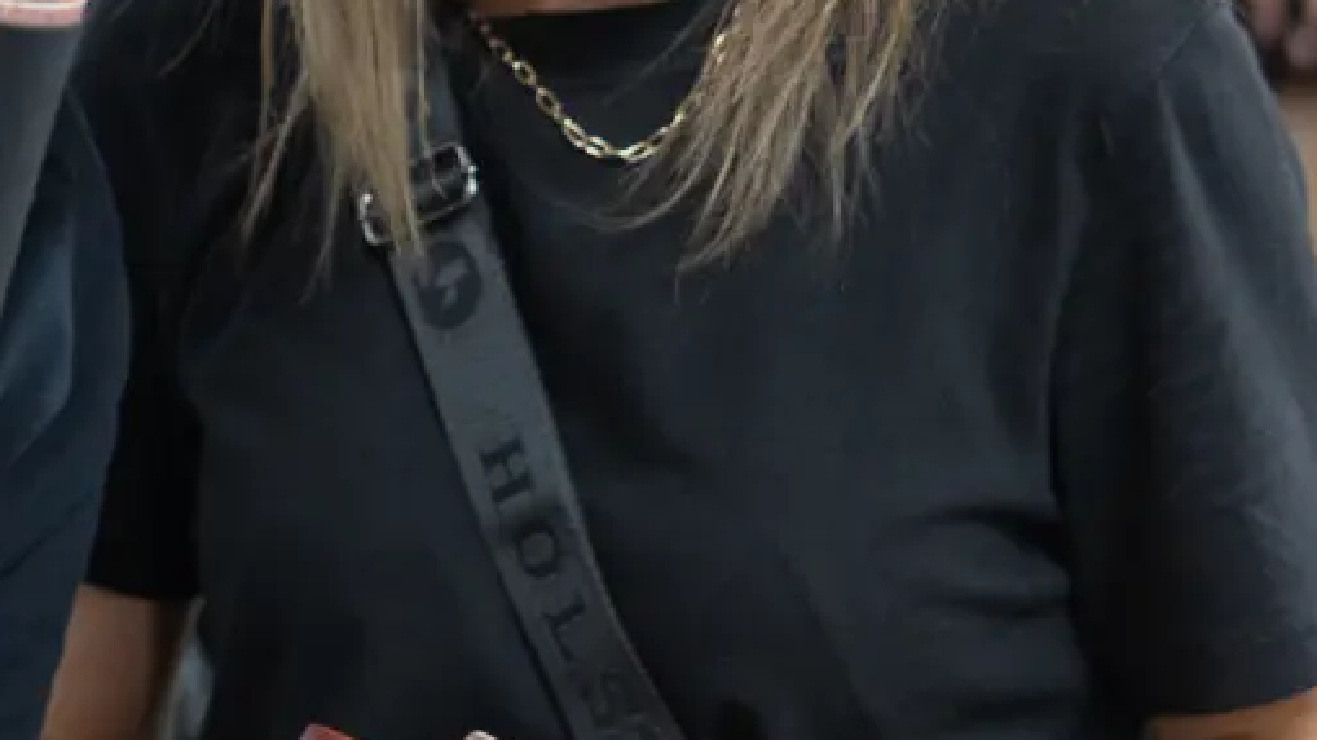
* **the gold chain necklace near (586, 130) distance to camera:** 86 inches
